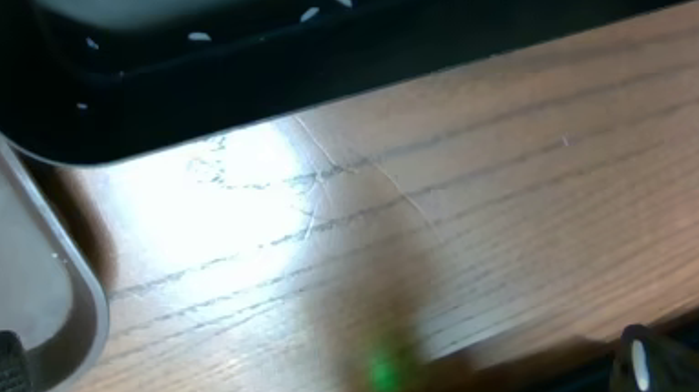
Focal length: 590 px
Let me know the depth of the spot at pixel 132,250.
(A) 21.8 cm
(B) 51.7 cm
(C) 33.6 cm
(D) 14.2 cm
A
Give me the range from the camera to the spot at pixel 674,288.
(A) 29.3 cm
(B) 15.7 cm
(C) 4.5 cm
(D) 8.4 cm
A
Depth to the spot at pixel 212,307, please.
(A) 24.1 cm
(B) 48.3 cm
A
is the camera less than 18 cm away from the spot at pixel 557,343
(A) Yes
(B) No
B
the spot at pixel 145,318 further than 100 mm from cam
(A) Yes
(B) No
A
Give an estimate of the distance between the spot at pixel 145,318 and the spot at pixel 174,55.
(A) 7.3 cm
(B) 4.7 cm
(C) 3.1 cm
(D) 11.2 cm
D
